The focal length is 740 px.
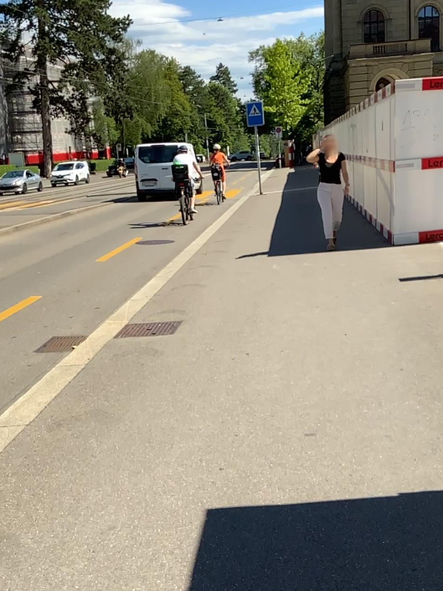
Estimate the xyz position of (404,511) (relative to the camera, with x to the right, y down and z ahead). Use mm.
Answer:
(712, 844, 2852)

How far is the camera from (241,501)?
120 inches

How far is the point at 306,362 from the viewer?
16.1 ft

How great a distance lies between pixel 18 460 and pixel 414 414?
6.68 feet

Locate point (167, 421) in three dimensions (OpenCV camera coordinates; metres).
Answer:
(-0.29, 0.69, 4.04)

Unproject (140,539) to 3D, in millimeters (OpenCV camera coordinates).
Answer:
(-313, 941, 2816)

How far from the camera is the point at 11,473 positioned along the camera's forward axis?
3515 mm

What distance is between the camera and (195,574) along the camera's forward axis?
255 cm

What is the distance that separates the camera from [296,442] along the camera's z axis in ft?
11.9

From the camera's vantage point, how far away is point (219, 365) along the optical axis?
16.2 feet

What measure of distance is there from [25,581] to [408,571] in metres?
1.34

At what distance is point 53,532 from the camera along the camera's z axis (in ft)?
9.61

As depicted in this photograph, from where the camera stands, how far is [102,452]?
3.70 metres

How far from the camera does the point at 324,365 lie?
189 inches
